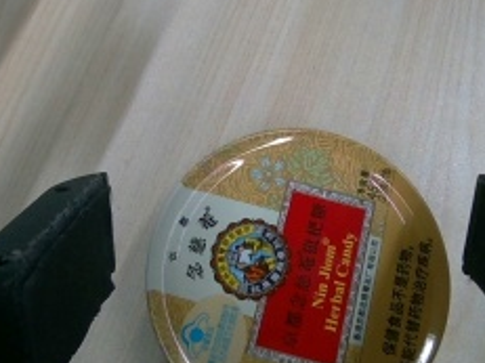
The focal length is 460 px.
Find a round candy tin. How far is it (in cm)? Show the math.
Location: (301, 288)
Endpoints: (148, 274), (448, 274)
Size in the image = 448 − 148 = 300 px
Real size ≈ 6.9 cm
Depth = focal length × real size / size in the image = 460 × 6.9 / 300 = 10.6 cm
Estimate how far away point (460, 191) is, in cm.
13.6
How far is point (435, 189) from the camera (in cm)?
13.6
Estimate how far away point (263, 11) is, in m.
0.15
